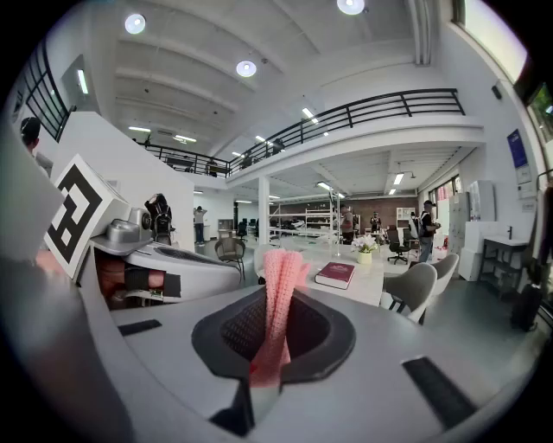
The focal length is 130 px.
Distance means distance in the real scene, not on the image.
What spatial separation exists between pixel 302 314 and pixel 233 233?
19.620 feet

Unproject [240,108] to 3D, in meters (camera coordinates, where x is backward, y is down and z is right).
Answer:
(-3.145, -3.373, -1.168)

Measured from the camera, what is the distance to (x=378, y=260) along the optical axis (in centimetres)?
84.8

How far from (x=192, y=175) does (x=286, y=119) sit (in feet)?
12.09

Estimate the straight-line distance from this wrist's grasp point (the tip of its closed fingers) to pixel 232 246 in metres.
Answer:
2.48

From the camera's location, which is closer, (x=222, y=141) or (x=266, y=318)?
(x=266, y=318)

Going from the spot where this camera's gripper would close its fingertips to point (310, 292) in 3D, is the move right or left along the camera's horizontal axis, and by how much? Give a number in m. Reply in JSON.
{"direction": "right", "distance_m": 0.029}

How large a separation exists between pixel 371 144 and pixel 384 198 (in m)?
3.90

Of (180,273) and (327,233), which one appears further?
(327,233)

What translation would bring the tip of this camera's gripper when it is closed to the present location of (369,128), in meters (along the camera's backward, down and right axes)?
(-1.783, -1.806, 1.728)

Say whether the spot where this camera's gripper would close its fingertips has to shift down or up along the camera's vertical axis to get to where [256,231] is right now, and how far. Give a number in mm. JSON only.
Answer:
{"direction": "down", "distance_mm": 454}

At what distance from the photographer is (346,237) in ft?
10.85

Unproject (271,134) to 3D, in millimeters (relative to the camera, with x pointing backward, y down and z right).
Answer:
(-4072, -2990, -264)

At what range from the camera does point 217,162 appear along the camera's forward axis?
5.17 meters

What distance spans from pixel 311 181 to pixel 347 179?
4.639 feet

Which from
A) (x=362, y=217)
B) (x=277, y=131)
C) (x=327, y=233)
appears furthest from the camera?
(x=362, y=217)

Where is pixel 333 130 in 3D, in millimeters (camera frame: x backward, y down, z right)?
(-2611, -2139, 1277)

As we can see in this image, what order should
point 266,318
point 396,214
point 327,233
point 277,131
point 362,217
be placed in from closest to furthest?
point 266,318 < point 327,233 < point 277,131 < point 396,214 < point 362,217

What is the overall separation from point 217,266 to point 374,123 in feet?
10.38

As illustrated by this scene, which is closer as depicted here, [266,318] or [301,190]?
[266,318]

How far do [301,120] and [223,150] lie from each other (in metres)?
3.48

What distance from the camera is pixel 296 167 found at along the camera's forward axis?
127.20 inches

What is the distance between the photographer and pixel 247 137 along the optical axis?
14.010ft

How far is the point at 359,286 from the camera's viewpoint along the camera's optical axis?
517 millimetres

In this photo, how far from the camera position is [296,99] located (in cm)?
271.5

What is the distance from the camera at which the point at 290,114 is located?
3233 mm

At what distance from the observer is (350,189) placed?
5.51 meters
